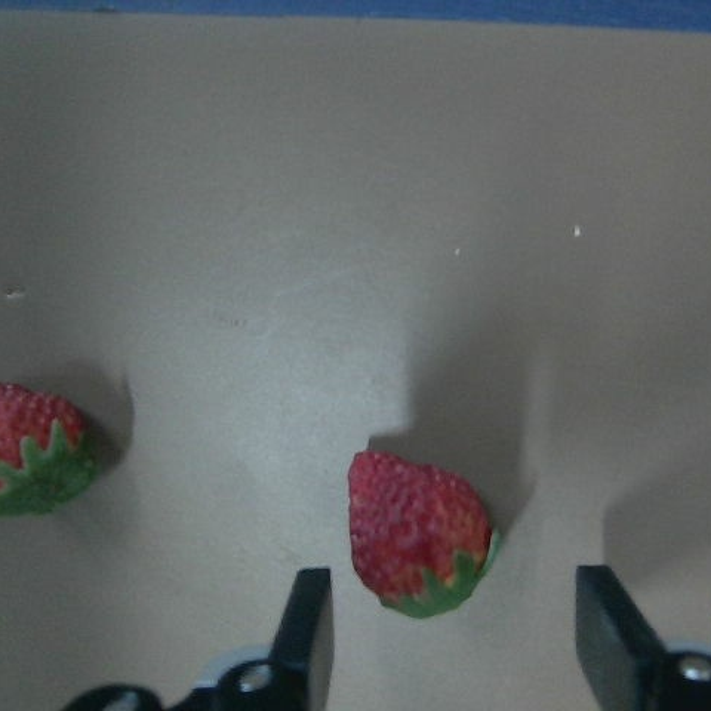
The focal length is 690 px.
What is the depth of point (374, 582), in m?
0.149
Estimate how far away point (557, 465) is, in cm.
15.6
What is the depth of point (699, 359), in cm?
14.3
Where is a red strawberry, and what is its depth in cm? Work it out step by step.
Position in the image: (422, 539)
Endpoints: (395, 608), (434, 467)
Size in the image = √((434 - 395)² + (608 - 467)²) = 146 px
True size ≈ 3.2 cm
Distance from the camera = focal length · true size / size in the image = 690 · 3.2 / 146 = 15.1 cm
